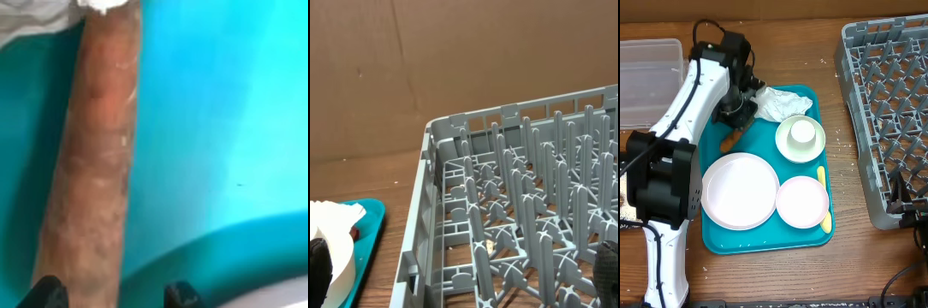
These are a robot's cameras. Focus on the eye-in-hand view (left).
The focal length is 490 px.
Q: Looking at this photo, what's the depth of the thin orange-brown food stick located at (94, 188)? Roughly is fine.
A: It's roughly 0.13m from the lens.
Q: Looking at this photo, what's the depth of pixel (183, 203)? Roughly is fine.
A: It's roughly 0.16m from the lens.
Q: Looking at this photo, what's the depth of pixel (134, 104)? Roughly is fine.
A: It's roughly 0.13m from the lens.
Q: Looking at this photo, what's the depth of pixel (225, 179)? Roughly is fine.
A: It's roughly 0.16m from the lens.
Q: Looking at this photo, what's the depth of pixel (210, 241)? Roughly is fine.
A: It's roughly 0.17m from the lens.
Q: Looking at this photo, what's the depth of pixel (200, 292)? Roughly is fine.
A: It's roughly 0.18m from the lens.
